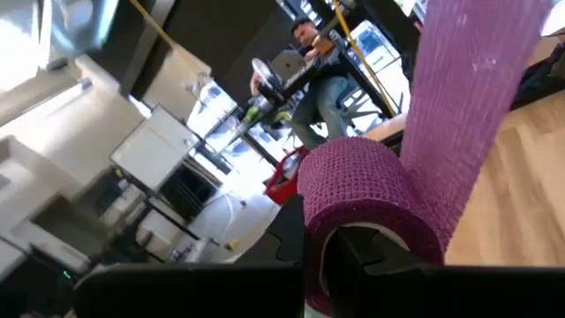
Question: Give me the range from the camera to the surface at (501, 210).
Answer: 0.4 meters

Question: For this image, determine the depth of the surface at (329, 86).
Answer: 2.4 meters

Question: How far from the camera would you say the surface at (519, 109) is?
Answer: 0.5 meters

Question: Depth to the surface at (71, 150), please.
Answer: 3.8 meters

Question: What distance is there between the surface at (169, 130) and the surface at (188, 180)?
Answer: 0.9 meters

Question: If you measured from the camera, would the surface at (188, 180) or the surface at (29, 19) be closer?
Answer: The surface at (29, 19)

